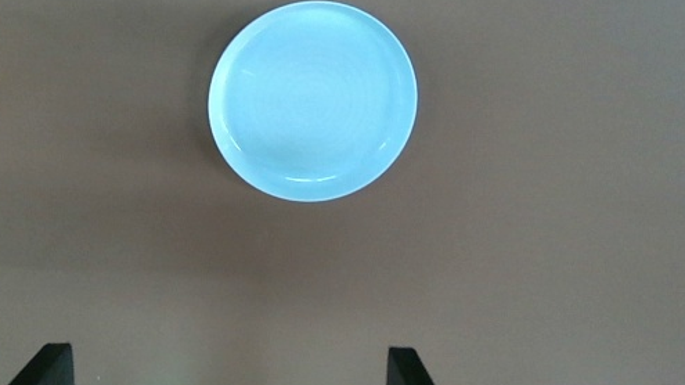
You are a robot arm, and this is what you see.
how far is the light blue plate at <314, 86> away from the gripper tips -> 34.5 cm.
